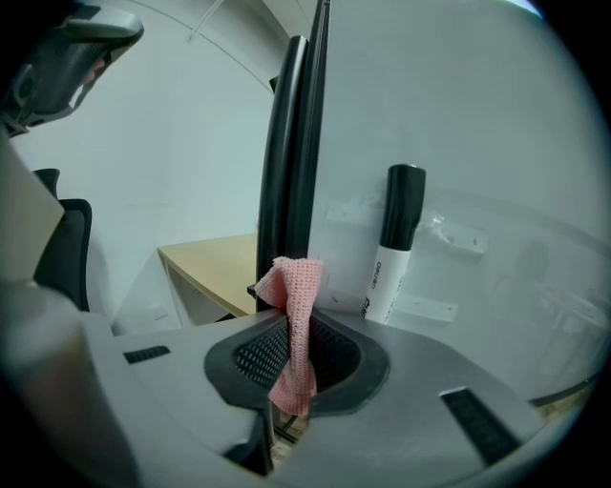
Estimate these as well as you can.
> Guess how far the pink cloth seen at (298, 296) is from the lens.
The camera is separated from the pink cloth seen at (298, 296) by 9.3 cm.
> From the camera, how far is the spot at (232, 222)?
Along the camera's viewing axis, the spot at (232, 222) is 100.0 cm out.
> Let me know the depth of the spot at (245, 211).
The spot at (245, 211) is at a depth of 110.2 cm.
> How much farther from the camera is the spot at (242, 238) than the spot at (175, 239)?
Compared with the spot at (175, 239), the spot at (242, 238) is farther from the lens by 32.8 cm.
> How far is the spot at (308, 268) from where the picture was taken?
The camera is separated from the spot at (308, 268) by 9.7 cm.
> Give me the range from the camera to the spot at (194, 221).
In camera coordinates, the spot at (194, 221) has a depth of 73.7 cm.
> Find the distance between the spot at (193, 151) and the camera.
The camera sees the spot at (193, 151) at a depth of 63.0 cm.
